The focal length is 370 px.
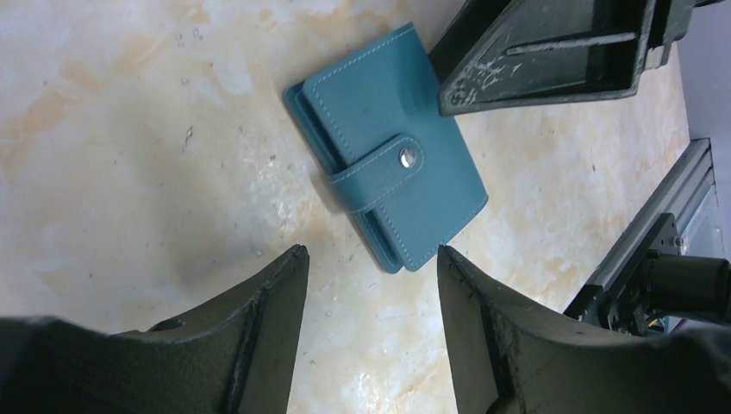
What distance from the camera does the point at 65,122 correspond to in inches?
4.66

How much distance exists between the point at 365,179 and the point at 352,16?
0.274 ft

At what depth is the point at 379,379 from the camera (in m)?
0.194

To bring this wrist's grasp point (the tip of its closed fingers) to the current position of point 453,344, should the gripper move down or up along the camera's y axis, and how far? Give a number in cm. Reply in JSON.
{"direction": "down", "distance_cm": 2.5}

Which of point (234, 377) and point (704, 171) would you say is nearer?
point (234, 377)

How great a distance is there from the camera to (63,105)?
0.118m

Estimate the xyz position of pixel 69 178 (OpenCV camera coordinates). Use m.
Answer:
(-0.098, -0.009, 0.119)

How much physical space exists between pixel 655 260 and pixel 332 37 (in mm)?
392

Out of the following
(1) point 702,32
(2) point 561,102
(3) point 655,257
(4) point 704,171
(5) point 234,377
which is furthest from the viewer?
(4) point 704,171

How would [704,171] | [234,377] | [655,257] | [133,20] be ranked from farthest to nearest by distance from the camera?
[704,171], [655,257], [133,20], [234,377]

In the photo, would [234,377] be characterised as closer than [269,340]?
Yes

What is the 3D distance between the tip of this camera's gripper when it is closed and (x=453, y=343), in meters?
0.047

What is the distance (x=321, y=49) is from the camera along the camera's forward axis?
0.566 feet

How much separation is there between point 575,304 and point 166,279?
1.068 feet

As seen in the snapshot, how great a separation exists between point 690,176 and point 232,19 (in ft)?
1.999

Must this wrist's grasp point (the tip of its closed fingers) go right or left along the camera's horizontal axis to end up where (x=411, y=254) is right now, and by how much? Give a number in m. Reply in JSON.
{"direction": "right", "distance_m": 0.020}

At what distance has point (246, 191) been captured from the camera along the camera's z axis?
0.501ft

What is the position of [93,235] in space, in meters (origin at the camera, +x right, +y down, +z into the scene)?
(-0.093, 0.009, 0.123)

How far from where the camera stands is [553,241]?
296 mm

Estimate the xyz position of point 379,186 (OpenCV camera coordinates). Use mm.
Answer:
(4, -9, 170)

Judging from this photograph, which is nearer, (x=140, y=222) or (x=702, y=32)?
(x=140, y=222)

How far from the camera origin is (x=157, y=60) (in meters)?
0.133

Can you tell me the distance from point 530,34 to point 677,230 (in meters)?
0.434

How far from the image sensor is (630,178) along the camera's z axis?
15.26 inches

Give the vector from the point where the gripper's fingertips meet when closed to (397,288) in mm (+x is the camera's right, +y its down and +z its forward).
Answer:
(14, 25, 51)

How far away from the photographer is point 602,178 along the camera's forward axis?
34.7 cm

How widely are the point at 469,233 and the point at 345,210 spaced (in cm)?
9.4
